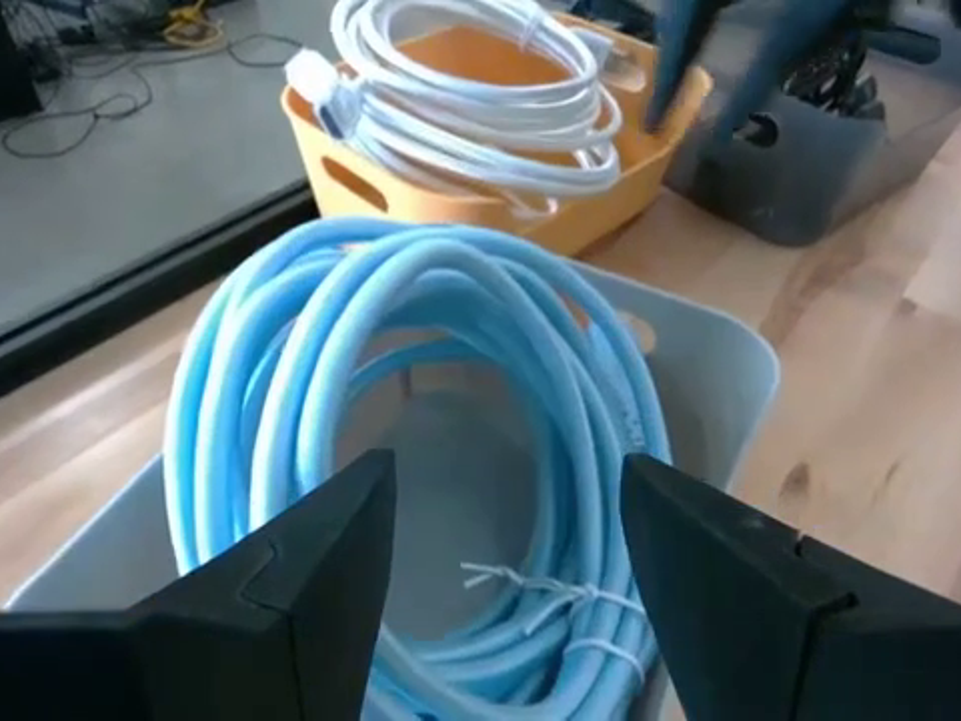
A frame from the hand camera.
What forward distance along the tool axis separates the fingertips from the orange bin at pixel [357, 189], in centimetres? 19.9
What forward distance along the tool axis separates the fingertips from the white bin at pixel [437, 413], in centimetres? 16.1
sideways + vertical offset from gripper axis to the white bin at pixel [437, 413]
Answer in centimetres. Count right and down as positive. -1.6, 6.0
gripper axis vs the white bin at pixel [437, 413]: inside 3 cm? Nope
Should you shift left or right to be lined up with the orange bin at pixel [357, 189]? left
